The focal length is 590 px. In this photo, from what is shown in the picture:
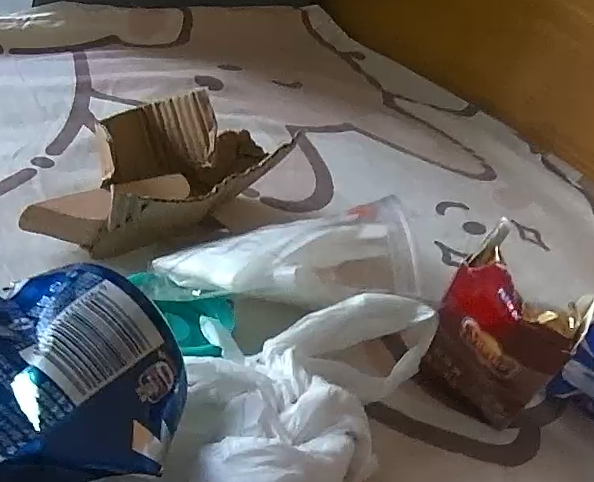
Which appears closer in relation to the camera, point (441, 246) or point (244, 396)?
point (244, 396)

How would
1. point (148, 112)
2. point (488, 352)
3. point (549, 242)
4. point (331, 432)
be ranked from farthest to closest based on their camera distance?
1. point (549, 242)
2. point (148, 112)
3. point (488, 352)
4. point (331, 432)

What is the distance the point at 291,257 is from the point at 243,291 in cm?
2.2

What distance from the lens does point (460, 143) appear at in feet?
1.746

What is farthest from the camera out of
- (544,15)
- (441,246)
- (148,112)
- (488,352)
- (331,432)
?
(544,15)

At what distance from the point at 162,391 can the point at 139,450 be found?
0.019m

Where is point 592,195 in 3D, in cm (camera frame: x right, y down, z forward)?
(27.2, -5.6, 50.4)

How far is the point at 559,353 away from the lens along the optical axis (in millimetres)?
193

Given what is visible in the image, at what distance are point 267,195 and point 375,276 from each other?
0.143 metres

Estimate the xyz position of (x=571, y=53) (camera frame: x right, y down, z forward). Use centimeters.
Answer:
(25.7, -19.8, 51.2)

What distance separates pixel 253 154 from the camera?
12.94 inches

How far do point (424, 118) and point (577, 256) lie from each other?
0.686ft

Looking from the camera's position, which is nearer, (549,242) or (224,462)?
(224,462)

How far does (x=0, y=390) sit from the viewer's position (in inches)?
5.08

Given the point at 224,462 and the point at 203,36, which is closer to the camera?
the point at 224,462

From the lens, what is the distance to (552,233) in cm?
43.7

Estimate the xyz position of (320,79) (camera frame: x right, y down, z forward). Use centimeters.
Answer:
(2.0, -16.0, 56.2)

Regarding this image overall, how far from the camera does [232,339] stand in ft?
0.712

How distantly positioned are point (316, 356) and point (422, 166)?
0.958 ft

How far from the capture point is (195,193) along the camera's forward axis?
311mm

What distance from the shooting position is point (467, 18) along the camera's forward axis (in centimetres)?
58.2

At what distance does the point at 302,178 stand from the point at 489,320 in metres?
0.203

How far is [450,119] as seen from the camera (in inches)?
22.26
